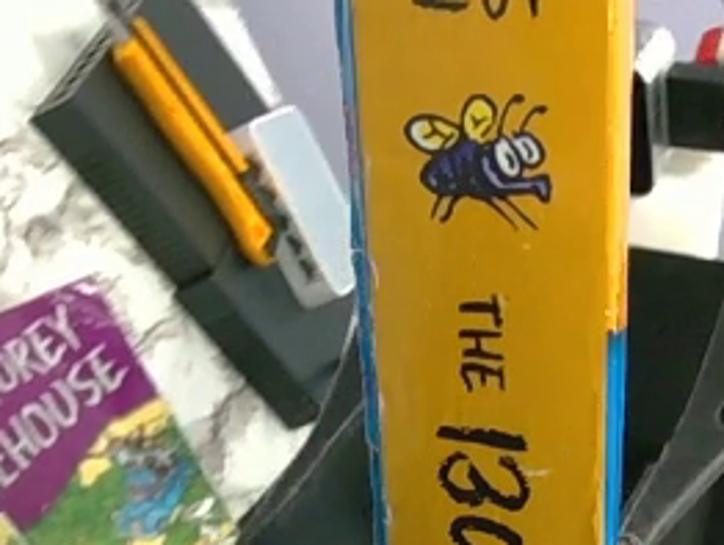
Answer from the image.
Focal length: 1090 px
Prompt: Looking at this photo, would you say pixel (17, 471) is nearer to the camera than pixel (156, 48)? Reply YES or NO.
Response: YES

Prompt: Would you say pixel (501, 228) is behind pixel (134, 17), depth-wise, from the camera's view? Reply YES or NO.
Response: NO

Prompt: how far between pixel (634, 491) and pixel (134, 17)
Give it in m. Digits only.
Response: 0.400

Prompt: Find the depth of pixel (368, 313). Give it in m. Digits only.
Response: 0.093

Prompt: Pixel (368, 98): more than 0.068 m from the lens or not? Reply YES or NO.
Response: YES

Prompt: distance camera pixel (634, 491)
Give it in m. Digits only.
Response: 0.235

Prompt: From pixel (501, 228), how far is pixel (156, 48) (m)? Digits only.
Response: 0.499

